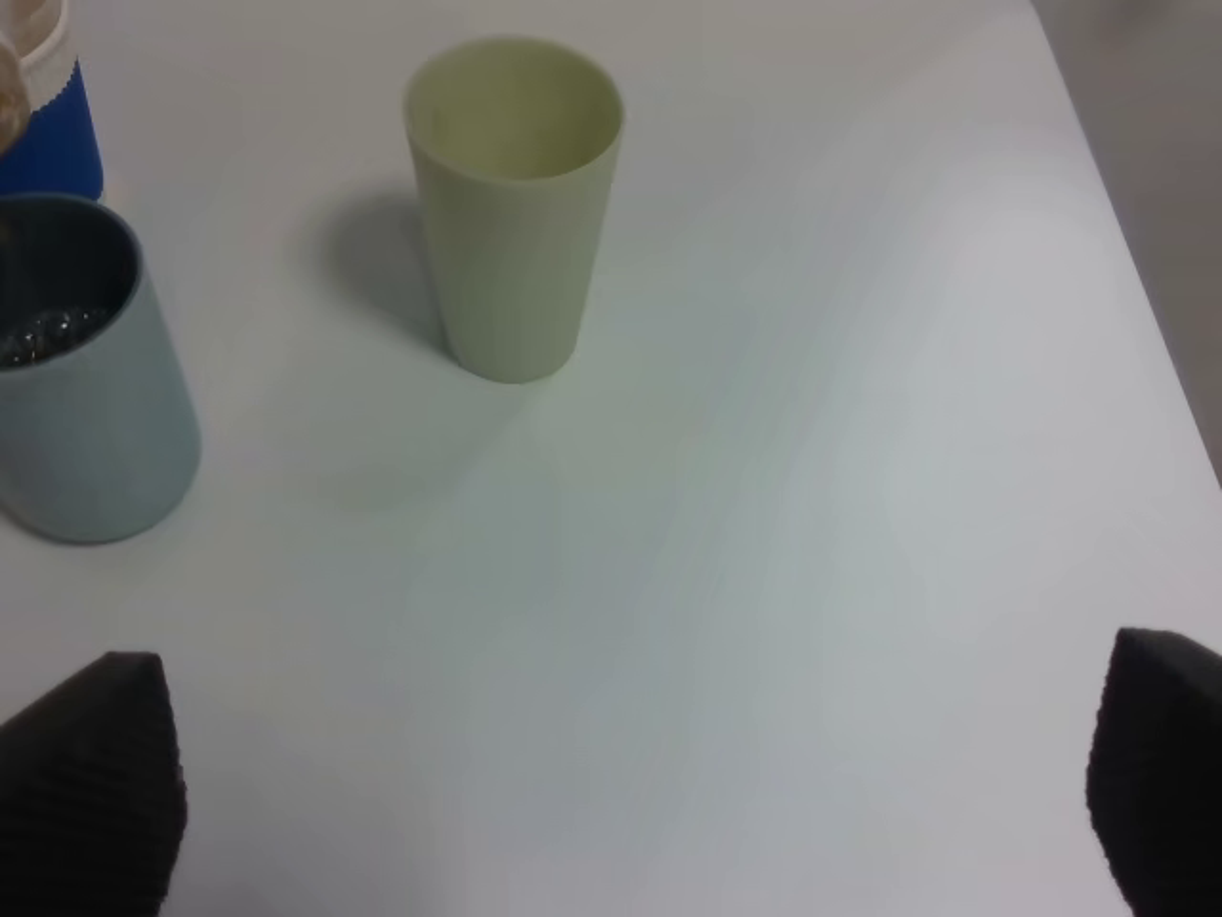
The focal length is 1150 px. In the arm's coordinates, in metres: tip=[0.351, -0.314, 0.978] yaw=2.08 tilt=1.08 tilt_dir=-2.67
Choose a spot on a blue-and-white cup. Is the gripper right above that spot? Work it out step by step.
Blue-and-white cup: pixel (35, 106)
Going straight down, the gripper lands: below the picture
Error right in the picture ≈ -0.197 m
Error up in the picture ≈ 0.309 m
Picture right, in the arm's axes = (cos(yaw), sin(yaw)) = (cos(2.08), sin(2.08)) = (-0.487, 0.873)
Picture up, in the arm's axes = (-sin(yaw), cos(yaw)) = (-0.873, -0.487)
Move = error right × picture right + error up × picture up = -0.197 × (-0.487, 0.873) + 0.309 × (-0.873, -0.487) = (-0.174, -0.322) m
Goal = tip + move = (0.351, -0.314) + (-0.174, -0.322) = (0.177, -0.636) m
Length of the move = √((-0.174)² + (-0.322)²) = 0.366 m
Lined up (within 0.02 m)? 0.366 ≥ 0.02, so no
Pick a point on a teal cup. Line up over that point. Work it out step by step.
Teal cup: pixel (86, 392)
Going straight down, the gripper lands: below the picture
Error right in the picture ≈ -0.139 m
Error up in the picture ≈ 0.169 m
Picture right, in the arm's axes = (cos(yaw), sin(yaw)) = (cos(2.08), sin(2.08)) = (-0.487, 0.873)
Picture up, in the arm's axes = (-sin(yaw), cos(yaw)) = (-0.873, -0.487)
Move = error right × picture right + error up × picture up = -0.139 × (-0.487, 0.873) + 0.169 × (-0.873, -0.487) = (-0.080, -0.204) m
Goal = tip + move = (0.351, -0.314) + (-0.080, -0.204) = (0.271, -0.518) m
Length of the move = √((-0.080)² + (-0.204)²) = 0.219 m
Lined up to begin with (within 0.02 m)? 0.219 ≥ 0.02, so no
